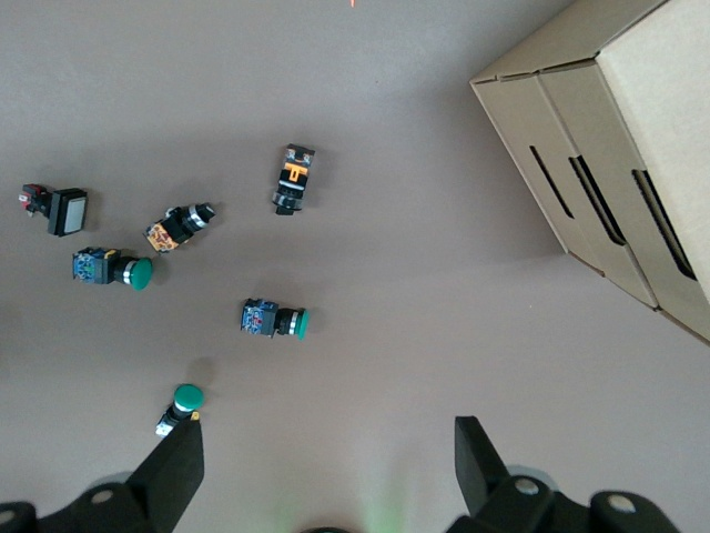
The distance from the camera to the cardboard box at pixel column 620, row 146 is 0.260 metres.
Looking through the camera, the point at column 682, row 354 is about 0.595 metres away.
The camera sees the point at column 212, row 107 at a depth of 0.461 metres.
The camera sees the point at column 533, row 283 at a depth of 0.549 metres.
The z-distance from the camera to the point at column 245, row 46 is 0.442 metres.
